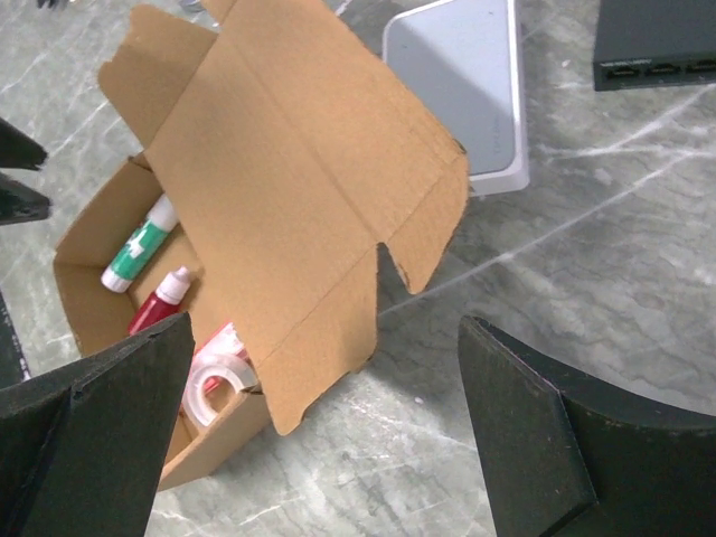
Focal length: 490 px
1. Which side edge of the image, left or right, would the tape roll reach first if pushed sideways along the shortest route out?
Left.
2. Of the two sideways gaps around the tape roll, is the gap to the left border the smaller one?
Yes.
